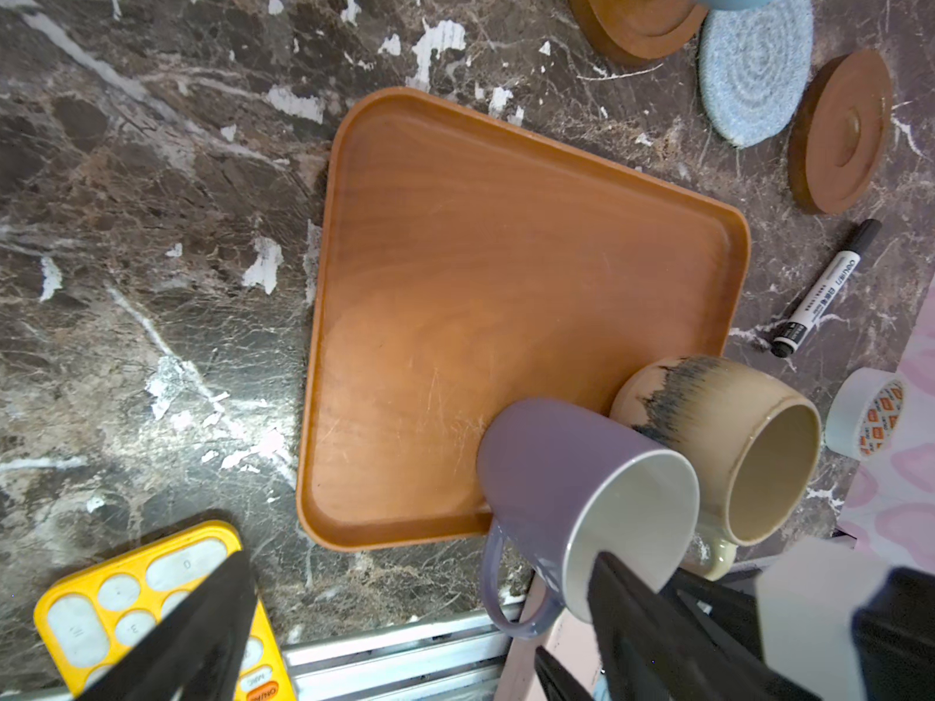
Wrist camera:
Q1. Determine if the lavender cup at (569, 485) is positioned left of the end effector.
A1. No.

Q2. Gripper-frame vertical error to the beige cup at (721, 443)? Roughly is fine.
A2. The gripper should go 5 cm down.

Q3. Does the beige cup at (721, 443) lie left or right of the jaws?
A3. Going by the photo, right.

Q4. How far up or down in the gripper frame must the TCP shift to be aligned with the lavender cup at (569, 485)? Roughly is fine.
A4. You'd move 4 cm down.

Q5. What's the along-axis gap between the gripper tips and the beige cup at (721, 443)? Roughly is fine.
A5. Looks like 10 cm.

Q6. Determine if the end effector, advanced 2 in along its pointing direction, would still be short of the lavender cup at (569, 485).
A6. Yes.

